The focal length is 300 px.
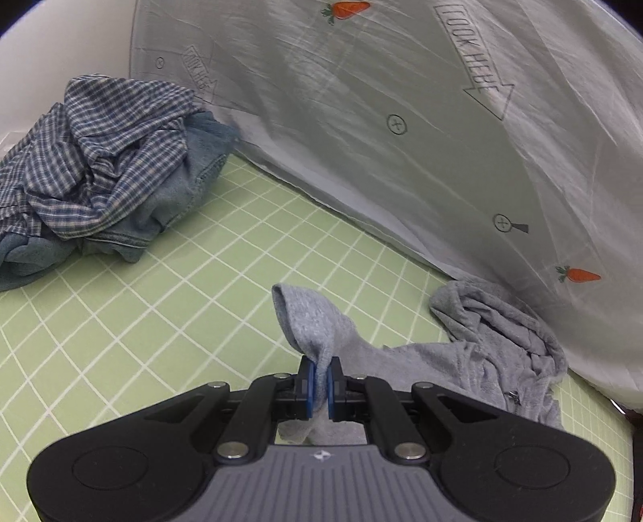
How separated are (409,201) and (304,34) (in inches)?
11.59

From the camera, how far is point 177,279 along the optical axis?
0.910ft

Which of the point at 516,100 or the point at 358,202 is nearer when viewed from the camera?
the point at 516,100

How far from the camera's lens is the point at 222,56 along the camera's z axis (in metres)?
0.39

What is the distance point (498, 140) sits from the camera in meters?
0.27

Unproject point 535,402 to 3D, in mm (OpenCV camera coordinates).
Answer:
(251, 131, 265)

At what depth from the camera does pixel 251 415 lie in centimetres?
7.4

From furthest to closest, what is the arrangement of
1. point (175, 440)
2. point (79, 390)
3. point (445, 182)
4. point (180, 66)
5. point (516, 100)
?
point (180, 66), point (445, 182), point (516, 100), point (79, 390), point (175, 440)

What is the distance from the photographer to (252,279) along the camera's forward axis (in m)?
0.31

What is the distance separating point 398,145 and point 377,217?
4.45 inches

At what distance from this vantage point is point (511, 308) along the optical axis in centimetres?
37.3

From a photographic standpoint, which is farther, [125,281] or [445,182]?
[445,182]

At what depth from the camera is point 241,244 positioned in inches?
13.32

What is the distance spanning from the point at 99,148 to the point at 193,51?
0.39 meters

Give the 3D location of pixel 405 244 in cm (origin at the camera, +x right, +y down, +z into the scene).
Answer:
(12.4, -6.9, 42.6)

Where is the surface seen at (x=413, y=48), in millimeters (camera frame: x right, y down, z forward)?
(109, -287, 253)

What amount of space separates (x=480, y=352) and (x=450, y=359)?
0.05 m

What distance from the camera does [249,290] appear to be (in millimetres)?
299

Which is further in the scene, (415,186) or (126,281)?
(415,186)

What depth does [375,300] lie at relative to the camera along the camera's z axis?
1.143ft

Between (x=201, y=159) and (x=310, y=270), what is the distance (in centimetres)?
18.7

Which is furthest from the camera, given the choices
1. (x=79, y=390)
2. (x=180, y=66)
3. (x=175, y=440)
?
(x=180, y=66)

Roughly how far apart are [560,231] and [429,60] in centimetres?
26.4
